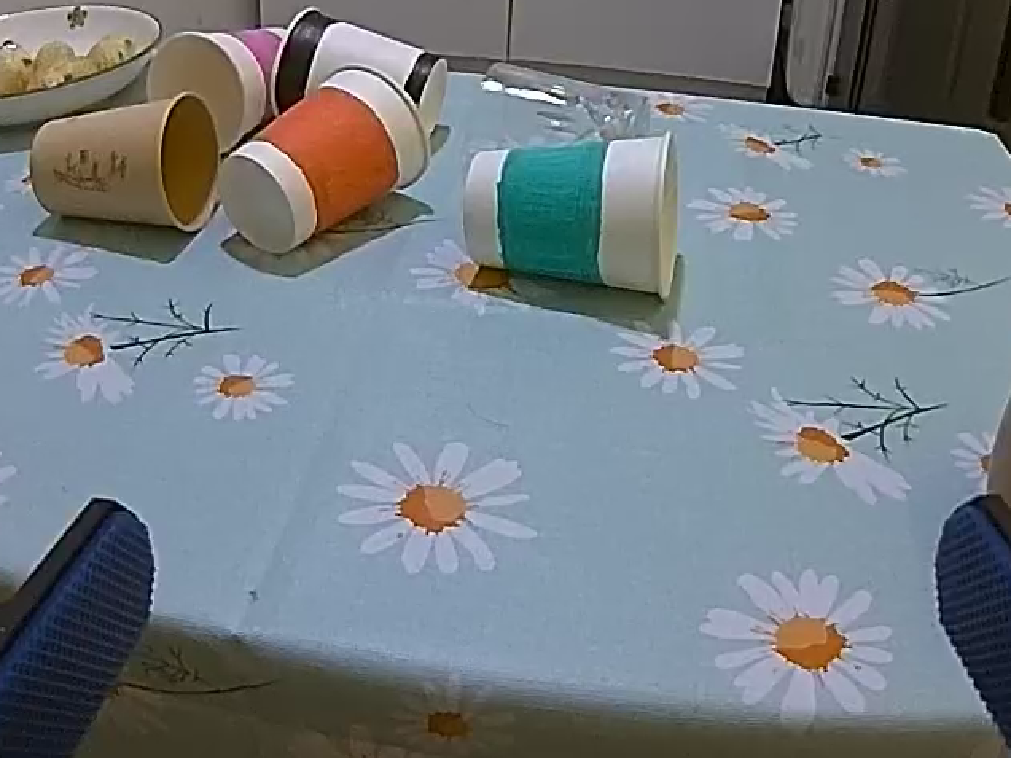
Operator: In a left-right mirrored copy of the photo, which side of the brown paper cup at <137, 166> is the orange-banded paper cup at <351, 144> on, right or left? Answer in JSON.
Robot: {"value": "left"}
Operator: To push the brown paper cup at <137, 166> closer to the orange-banded paper cup at <351, 144>, which way in the camera image should the gripper shove it, left or right? Answer in JSON.
Robot: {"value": "right"}
